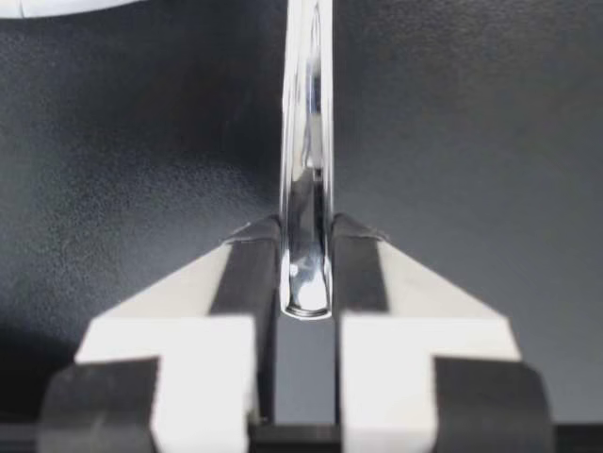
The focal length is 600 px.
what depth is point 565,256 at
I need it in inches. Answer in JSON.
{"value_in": 8.7}

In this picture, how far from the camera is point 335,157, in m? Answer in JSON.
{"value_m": 0.187}

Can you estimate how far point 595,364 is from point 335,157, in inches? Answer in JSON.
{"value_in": 5.9}

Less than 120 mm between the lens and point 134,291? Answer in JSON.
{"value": false}

